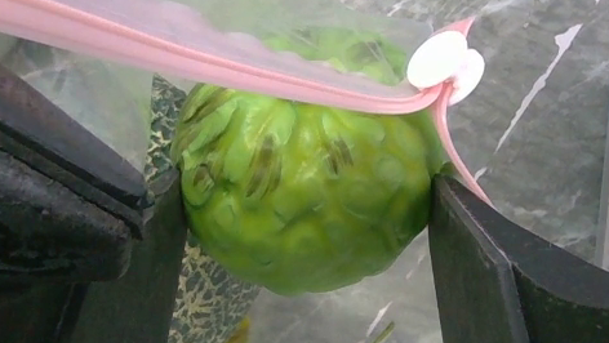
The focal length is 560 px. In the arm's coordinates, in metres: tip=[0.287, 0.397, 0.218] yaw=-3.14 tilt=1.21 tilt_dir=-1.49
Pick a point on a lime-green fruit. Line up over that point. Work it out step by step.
Lime-green fruit: at (306, 174)
Going straight down, the gripper lands at: (312, 187)
Offset right in the picture ≈ 0.007 m
Offset up in the picture ≈ -0.004 m
Picture right, in the arm's axes = (cos(yaw), sin(yaw)) = (cos(-3.14), sin(-3.14)) = (-1.000, -0.002)
Picture up, in the arm's axes = (-sin(yaw), cos(yaw)) = (0.002, -1.000)
Move = offset right · picture right + offset up · picture up = 0.007 · (-1.000, -0.002) + (-0.004) · (0.002, -1.000) = (-0.007, 0.004) m
Target = tip + move = (0.287, 0.397) + (-0.007, 0.004) = (0.280, 0.401) m
Distance to move = √((-0.007)² + 0.004²) = 0.008 m
Lined up to begin with (within 0.02 m)? 0.008 < 0.02, so yes
